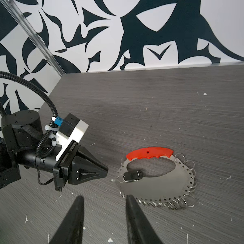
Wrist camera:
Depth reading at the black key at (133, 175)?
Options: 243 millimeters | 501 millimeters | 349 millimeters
349 millimeters
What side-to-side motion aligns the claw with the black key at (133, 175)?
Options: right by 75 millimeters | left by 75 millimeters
right by 75 millimeters
